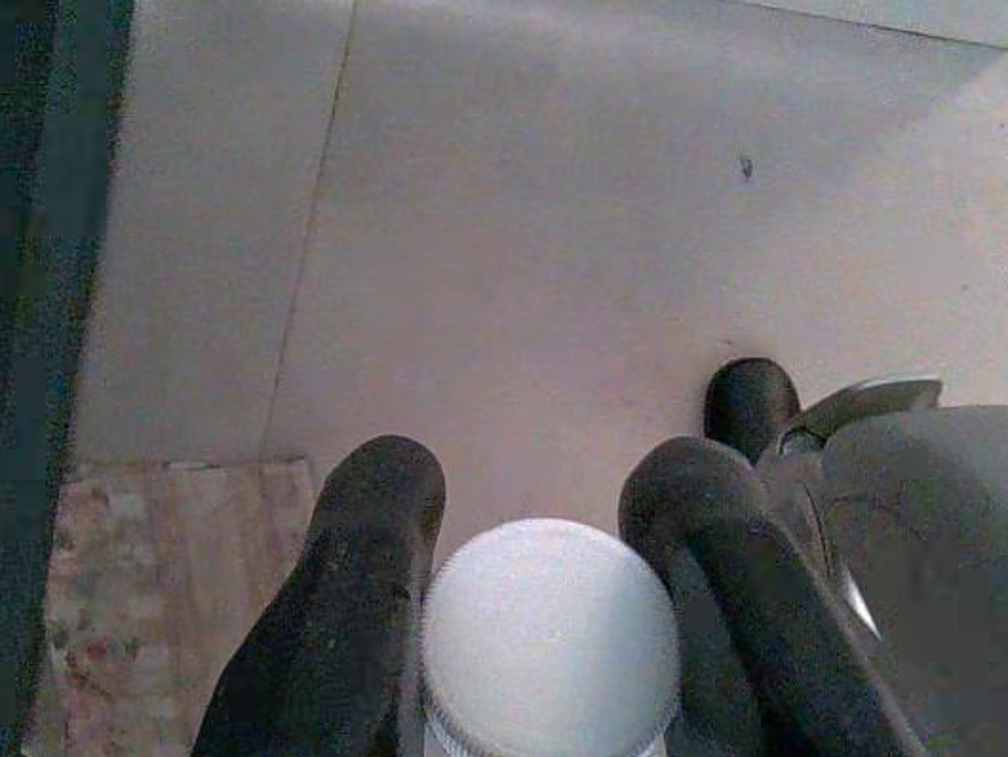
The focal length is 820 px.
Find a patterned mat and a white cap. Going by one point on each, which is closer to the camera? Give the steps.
Patterned mat: pixel (149, 619), depth ≈ 69.6 cm
White cap: pixel (548, 659), depth ≈ 7.8 cm
Comparison: 7.8 < 69.6
Answer: white cap
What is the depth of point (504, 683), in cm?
7.6
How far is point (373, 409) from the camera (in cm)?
65.4
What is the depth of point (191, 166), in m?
0.65
